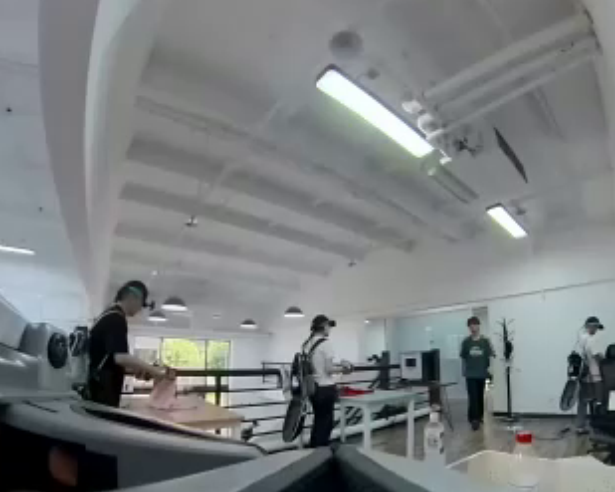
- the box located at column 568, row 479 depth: 37 centimetres
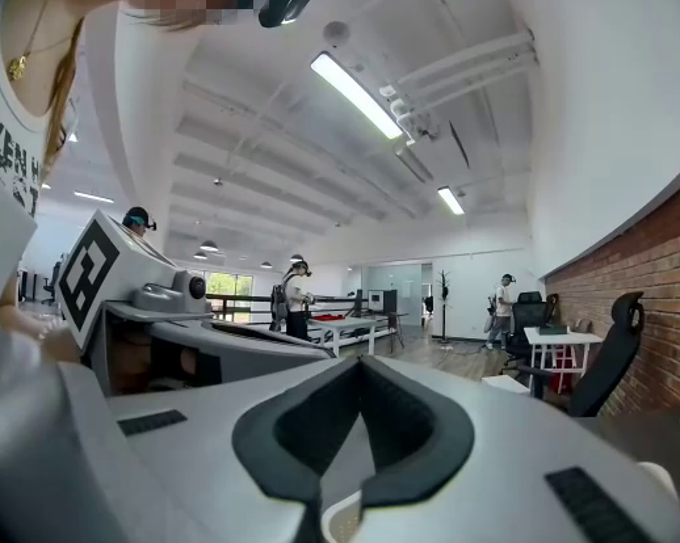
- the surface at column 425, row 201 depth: 459 centimetres
